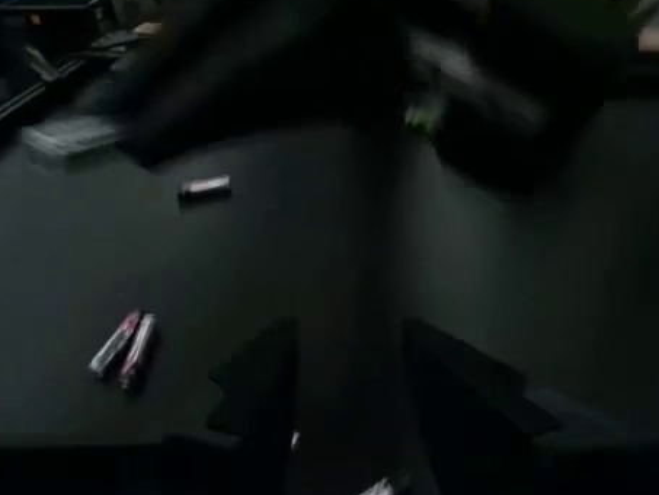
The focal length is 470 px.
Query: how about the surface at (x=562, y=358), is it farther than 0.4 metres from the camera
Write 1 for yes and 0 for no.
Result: 0
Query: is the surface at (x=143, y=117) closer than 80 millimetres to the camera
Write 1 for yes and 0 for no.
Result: 0
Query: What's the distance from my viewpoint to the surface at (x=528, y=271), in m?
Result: Approximately 0.307 metres.
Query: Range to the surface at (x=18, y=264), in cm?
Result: Approximately 32.6 centimetres.
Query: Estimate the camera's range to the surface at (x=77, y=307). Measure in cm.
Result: Approximately 29.3 centimetres.
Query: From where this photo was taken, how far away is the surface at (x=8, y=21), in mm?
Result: Approximately 2081 millimetres.
